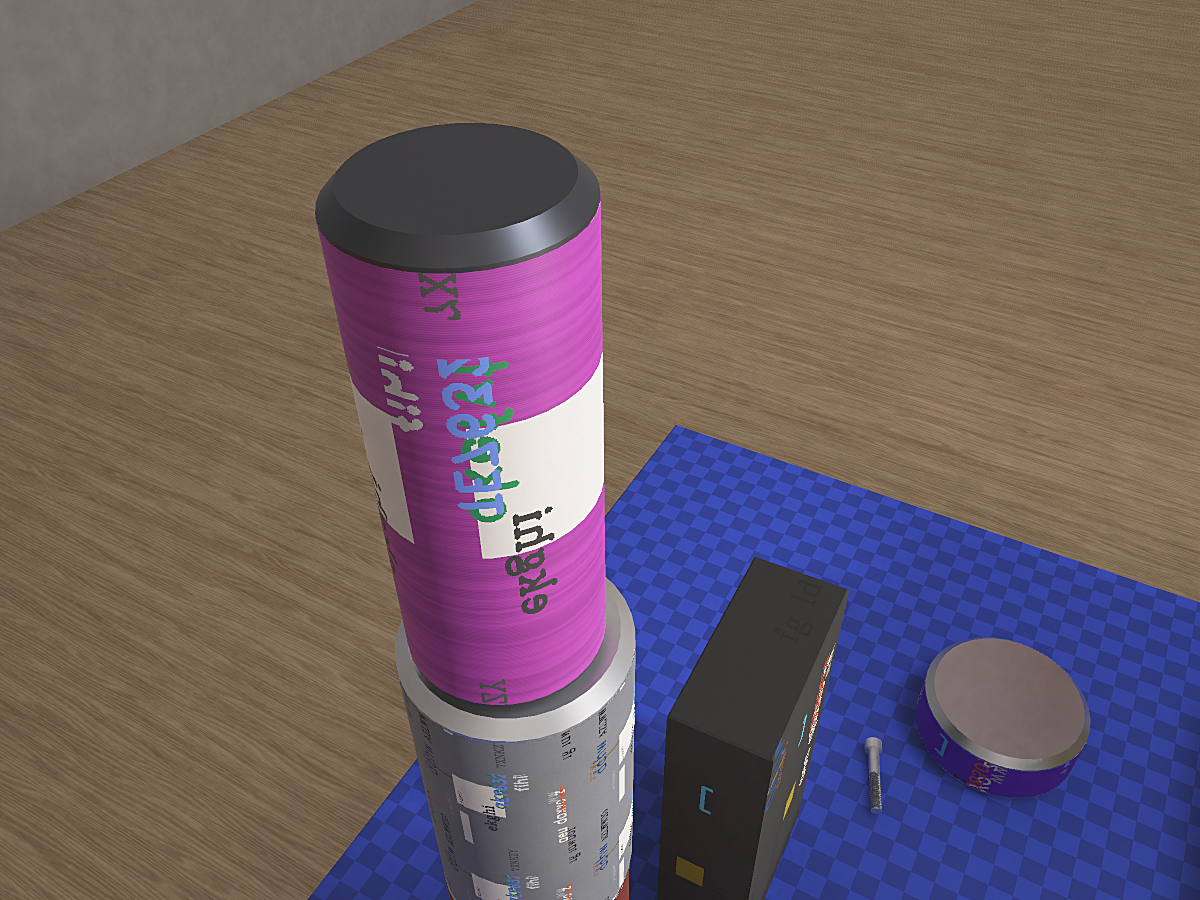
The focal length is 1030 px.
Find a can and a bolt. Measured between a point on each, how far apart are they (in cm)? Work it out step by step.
Can: pixel (1002, 717), depth ≈ 54.0 cm
Bolt: pixel (874, 773), depth ≈ 54.7 cm
Gap across the image ≈ 7.3 cm
Depth gap = 54.7 − 54.0 = 0.7 cm
Total distance = √(gap across the image² + depth gap²) = √(7.3² + 0.7²) = 7.3 cm
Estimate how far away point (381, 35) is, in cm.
358.4
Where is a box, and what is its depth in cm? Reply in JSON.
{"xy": [746, 736], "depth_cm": 36.7}
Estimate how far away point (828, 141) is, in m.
2.994
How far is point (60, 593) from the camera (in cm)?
172.5
